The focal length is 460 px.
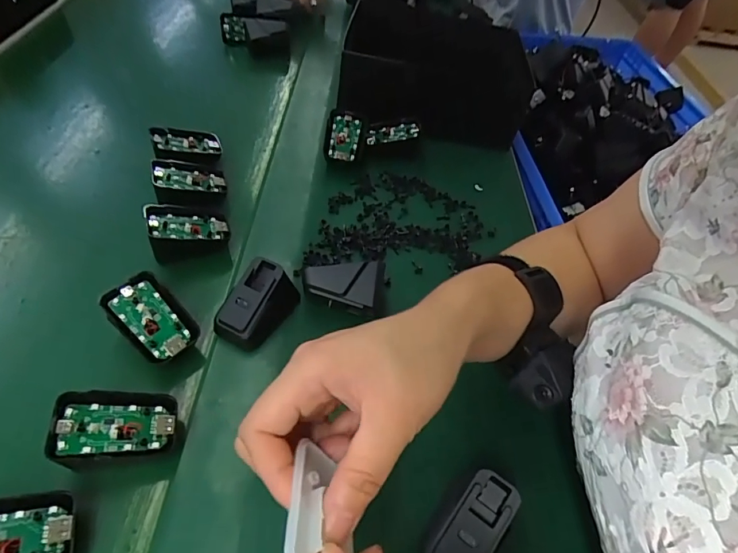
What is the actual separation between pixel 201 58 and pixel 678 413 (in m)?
0.771

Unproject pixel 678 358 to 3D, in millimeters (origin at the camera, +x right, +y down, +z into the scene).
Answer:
(129, 34, 190)

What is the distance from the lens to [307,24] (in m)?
0.713

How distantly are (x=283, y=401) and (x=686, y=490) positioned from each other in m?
0.160

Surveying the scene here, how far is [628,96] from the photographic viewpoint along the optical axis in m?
0.739

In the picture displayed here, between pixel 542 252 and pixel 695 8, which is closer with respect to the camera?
pixel 542 252

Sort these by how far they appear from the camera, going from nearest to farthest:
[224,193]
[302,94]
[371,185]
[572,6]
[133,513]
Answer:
[133,513] → [224,193] → [371,185] → [302,94] → [572,6]

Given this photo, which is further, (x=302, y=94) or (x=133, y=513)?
(x=302, y=94)

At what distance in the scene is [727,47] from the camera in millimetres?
1954

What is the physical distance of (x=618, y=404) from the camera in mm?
205

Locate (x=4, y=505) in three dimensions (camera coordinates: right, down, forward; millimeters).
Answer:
(-202, 127, 253)

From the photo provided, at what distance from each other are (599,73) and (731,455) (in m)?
0.741

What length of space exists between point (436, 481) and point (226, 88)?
711 mm

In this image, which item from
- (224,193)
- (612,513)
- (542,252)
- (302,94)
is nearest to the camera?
(612,513)

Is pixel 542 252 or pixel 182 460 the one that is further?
pixel 542 252

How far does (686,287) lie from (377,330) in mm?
140

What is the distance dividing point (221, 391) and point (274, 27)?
0.547 m

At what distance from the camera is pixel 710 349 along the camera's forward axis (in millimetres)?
186

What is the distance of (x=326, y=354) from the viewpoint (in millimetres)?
202

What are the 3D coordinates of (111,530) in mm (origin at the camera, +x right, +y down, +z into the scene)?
(-156, 154, 277)

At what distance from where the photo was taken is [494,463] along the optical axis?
1.030 ft

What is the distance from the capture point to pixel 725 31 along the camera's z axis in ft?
6.237

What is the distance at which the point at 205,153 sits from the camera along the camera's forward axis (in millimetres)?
472
